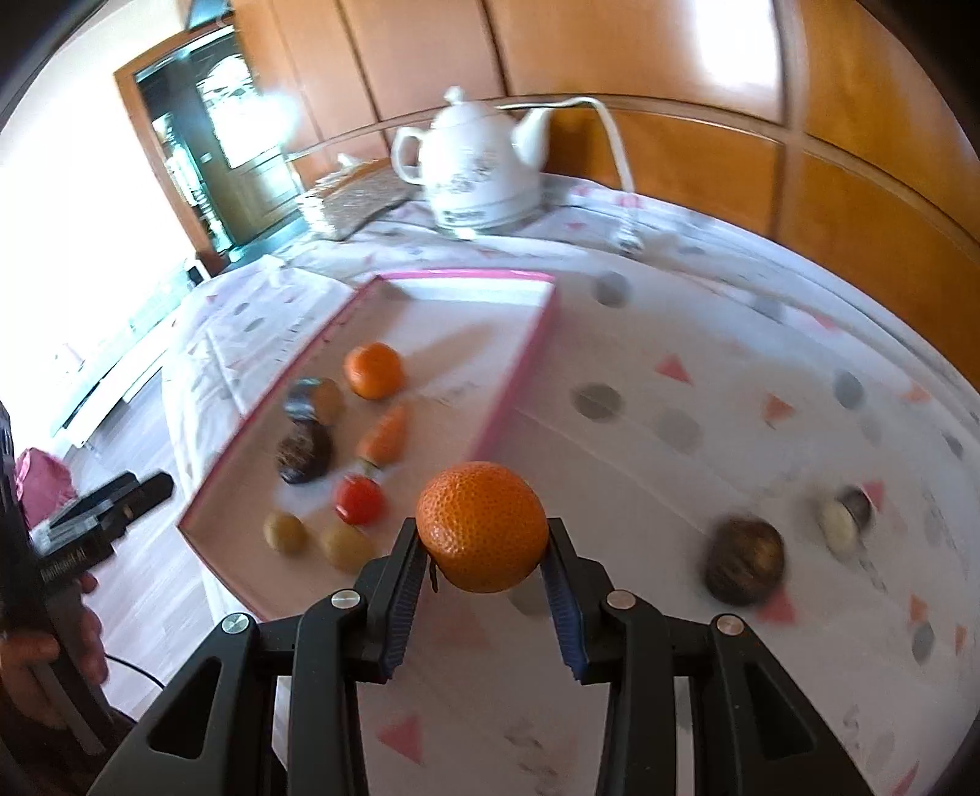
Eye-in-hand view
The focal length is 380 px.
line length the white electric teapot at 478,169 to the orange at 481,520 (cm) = 40.4
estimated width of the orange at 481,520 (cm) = 3.3
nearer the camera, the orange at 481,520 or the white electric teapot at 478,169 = orange
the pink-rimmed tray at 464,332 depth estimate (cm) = 29.8
